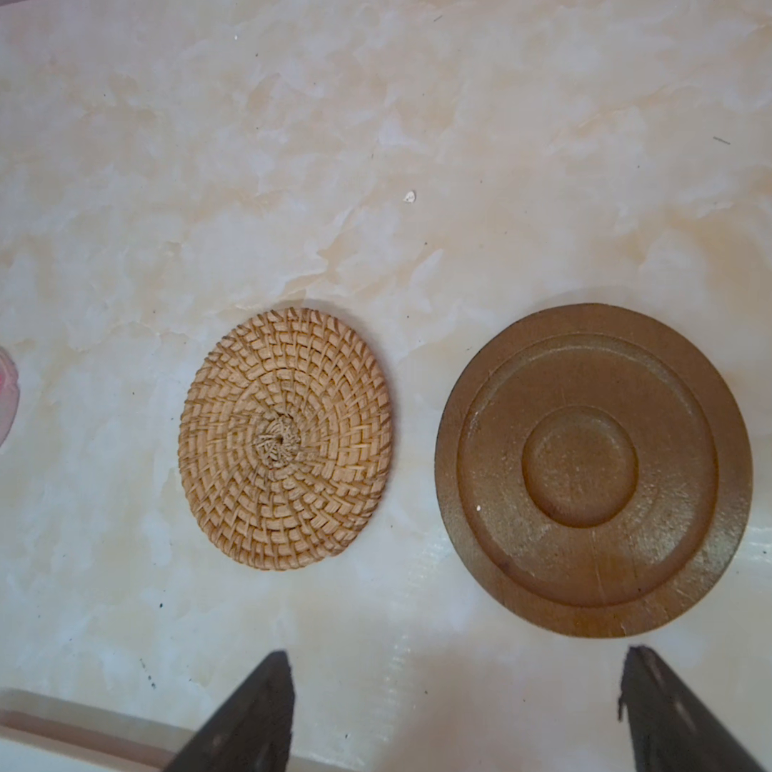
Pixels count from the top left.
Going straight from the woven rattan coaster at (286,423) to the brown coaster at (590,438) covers 0.13 m.
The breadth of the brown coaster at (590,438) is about 0.11 m.
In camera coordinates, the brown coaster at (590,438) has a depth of 0.17 m.
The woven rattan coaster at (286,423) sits 0.21 m from the camera.
